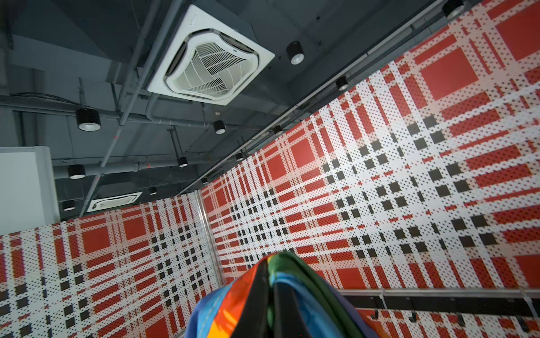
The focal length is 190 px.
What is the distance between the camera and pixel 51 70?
160.8 centimetres

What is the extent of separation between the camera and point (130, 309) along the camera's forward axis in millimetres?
669

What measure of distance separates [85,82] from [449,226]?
305.6cm

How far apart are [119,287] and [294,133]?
0.790 m

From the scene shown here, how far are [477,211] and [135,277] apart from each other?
1023 millimetres

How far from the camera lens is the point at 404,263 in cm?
45.4

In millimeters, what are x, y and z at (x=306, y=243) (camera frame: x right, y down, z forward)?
(108, 238, 614)

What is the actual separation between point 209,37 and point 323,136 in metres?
1.465

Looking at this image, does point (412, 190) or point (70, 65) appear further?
point (70, 65)

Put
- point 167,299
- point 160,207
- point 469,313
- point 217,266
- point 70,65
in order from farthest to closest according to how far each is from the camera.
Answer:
point 70,65
point 217,266
point 160,207
point 167,299
point 469,313

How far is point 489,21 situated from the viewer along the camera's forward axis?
0.339 m

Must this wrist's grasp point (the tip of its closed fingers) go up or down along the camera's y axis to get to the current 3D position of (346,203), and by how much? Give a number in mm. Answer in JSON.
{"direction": "down", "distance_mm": 50}

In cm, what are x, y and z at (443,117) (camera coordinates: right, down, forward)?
(34.8, -9.1, 38.7)

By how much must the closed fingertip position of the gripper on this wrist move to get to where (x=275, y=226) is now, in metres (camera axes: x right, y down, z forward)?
(0.008, 0.159, 0.594)

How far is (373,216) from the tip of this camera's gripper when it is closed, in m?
0.473

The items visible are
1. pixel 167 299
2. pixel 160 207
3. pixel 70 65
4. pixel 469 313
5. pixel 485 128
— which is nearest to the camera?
pixel 485 128

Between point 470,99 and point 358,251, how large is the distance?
0.401 m

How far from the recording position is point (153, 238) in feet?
2.591

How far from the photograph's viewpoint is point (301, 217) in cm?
61.5

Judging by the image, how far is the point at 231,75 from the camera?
2.032 m

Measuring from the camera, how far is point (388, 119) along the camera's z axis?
445 millimetres

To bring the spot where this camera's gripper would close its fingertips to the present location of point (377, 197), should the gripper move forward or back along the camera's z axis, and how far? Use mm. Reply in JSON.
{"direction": "forward", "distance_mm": 381}

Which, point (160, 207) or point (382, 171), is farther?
point (160, 207)

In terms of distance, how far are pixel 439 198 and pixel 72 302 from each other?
1.043 meters

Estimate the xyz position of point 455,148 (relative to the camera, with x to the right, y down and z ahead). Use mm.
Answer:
(367, -30, 381)

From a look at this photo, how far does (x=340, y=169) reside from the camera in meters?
0.524

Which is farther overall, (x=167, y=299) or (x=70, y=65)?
(x=70, y=65)
